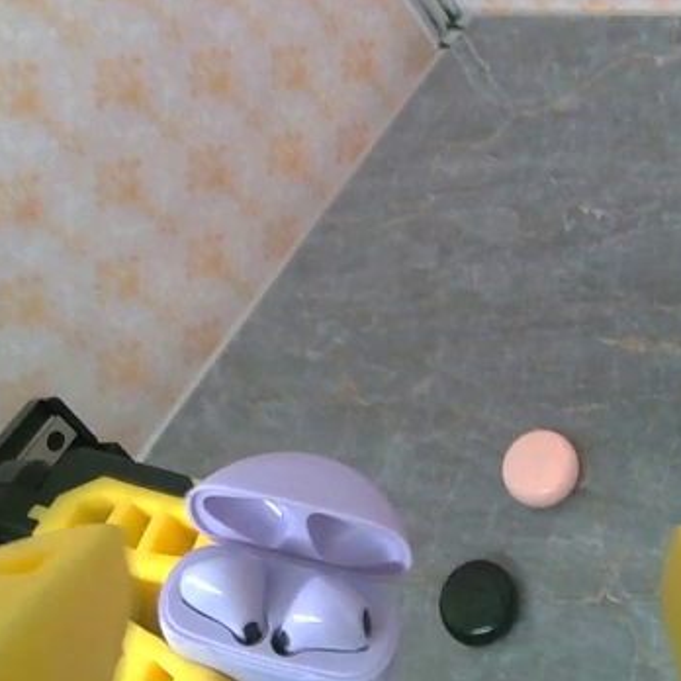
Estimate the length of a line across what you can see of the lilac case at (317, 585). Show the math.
Real span: about 4.2 cm
Edges: (192, 552), (398, 607)
Apparent span = sqrt((398 - 192)^2 + (607 - 552)^2) = 213 px
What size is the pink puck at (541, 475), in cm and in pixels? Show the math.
Real span: about 4.9 cm
Edges: (541, 429), (541, 507)
Apparent span = 507 - 429 = 78 px
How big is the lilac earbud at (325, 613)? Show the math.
Real span: about 1.5 cm
Edges: (287, 616), (369, 611)
Apparent span = sqrt((369 - 287)^2 + (616 - 611)^2) = 82 px
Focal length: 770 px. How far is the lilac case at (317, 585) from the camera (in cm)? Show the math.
Depth = focal length * real span / apparent span = 770 * 4.2 / 213 = 15.2 cm
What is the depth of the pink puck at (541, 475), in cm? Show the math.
Depth = focal length * real span / apparent span = 770 * 4.9 / 78 = 48.4 cm
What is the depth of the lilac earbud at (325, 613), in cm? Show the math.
Depth = focal length * real span / apparent span = 770 * 1.5 / 82 = 14.1 cm
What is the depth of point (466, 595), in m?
0.458
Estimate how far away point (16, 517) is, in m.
0.185
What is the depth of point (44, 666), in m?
0.072
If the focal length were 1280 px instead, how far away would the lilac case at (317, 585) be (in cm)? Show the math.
Depth = focal length * real span / apparent span = 1280 * 4.2 / 213 = 25.2 cm
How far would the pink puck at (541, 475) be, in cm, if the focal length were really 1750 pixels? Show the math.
Depth = focal length * real span / apparent span = 1750 * 4.9 / 78 = 109.9 cm
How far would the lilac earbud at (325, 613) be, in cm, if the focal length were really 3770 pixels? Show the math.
Depth = focal length * real span / apparent span = 3770 * 1.5 / 82 = 69.0 cm
